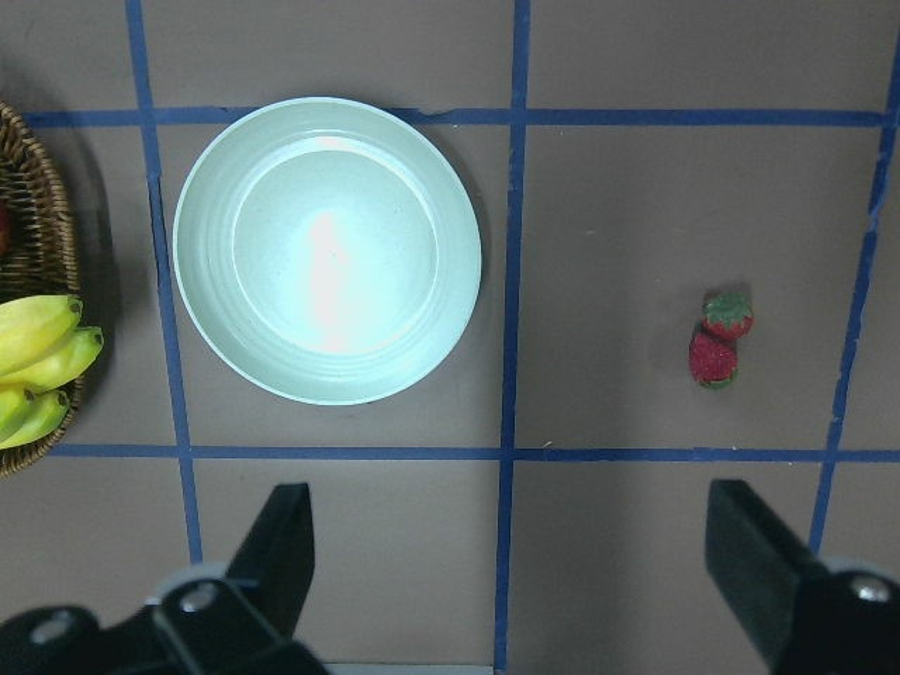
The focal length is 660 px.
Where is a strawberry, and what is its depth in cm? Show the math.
Pixel: (726, 312)
Edge pixels: (727, 293), (727, 339)
Span in pixels = 339 - 293 = 46 px
Actual span ≈ 3.1 cm
Distance from the camera = focal length · actual span / span in pixels = 660 · 3.1 / 46 = 44.5 cm
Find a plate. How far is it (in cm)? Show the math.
Pixel: (326, 246)
Edge pixels: (173, 251), (480, 251)
Span in pixels = 480 - 173 = 307 px
Actual span ≈ 19.6 cm
Distance from the camera = focal length · actual span / span in pixels = 660 · 19.6 / 307 = 42.1 cm
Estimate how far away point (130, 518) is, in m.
0.505
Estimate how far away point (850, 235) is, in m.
0.440
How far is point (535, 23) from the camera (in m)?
0.404
